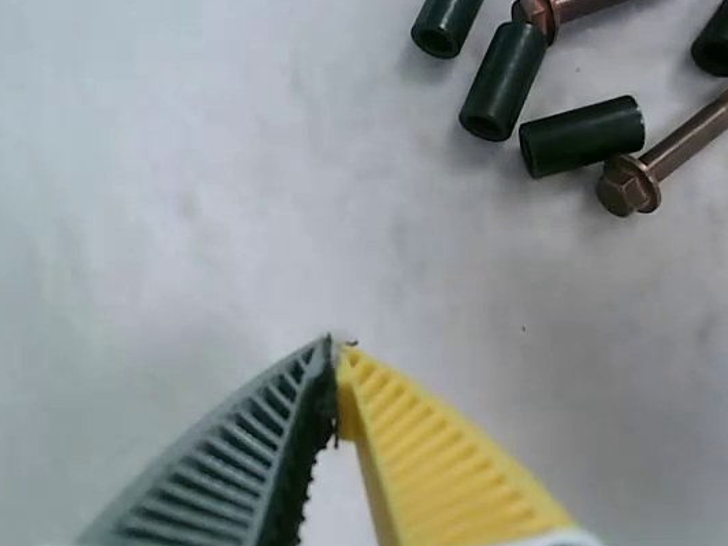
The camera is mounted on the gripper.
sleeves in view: Y.
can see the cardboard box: N.
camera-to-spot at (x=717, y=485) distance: 16.5 centimetres.
